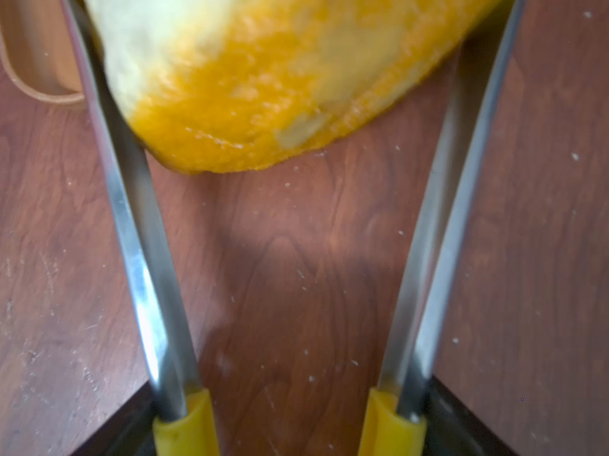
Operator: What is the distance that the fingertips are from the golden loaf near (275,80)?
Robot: Around 0.090m, I'd say.
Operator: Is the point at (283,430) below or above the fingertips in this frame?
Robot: In the frame, the point at (283,430) is below the fingertips.
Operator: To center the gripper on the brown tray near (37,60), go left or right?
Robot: Left, that's it.
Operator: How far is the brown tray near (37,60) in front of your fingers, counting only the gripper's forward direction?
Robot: 0.082m forward.
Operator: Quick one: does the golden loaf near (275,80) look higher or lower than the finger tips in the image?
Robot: The golden loaf near (275,80) is higher in the image.
